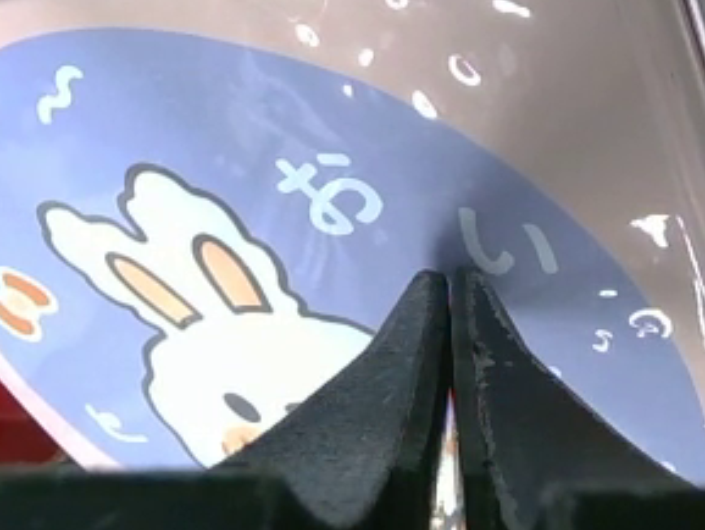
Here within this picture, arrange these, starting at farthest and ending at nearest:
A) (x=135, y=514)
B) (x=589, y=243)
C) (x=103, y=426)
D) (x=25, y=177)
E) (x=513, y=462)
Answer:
(x=103, y=426) → (x=25, y=177) → (x=589, y=243) → (x=513, y=462) → (x=135, y=514)

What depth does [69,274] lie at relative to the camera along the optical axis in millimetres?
197

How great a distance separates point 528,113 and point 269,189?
47 mm

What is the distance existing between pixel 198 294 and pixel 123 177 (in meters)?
0.03

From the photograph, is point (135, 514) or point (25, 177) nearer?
point (135, 514)

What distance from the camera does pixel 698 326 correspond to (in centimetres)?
13.4

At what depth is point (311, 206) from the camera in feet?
0.49

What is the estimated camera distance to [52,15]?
0.467 feet

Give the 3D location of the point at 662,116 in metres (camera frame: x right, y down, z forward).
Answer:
(0.038, -0.018, 0.112)

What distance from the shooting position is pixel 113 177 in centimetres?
16.6

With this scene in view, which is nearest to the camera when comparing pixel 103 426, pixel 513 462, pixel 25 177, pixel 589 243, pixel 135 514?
pixel 135 514

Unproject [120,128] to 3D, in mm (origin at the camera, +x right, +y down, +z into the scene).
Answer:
(-36, -22, 155)

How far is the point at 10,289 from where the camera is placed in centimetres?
21.1

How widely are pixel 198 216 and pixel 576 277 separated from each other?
0.213 feet

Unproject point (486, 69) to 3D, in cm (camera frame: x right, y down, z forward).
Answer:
(1.7, -2.4, 11.7)

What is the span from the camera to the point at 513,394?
9.4 centimetres

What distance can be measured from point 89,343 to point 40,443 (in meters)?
0.23

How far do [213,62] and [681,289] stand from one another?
7.3cm

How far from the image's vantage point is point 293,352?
0.18 meters

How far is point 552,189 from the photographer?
127 mm

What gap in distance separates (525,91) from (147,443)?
0.15 m

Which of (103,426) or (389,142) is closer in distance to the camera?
(389,142)

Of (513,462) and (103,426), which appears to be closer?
(513,462)
